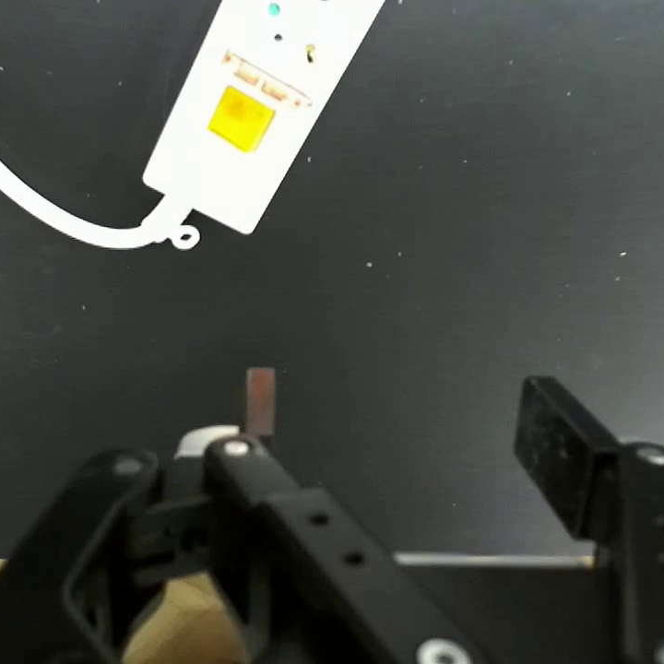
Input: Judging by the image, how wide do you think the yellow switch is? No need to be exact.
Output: 0.02m
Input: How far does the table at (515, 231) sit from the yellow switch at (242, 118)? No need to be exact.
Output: 0.15m
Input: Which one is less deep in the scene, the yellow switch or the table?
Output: The yellow switch
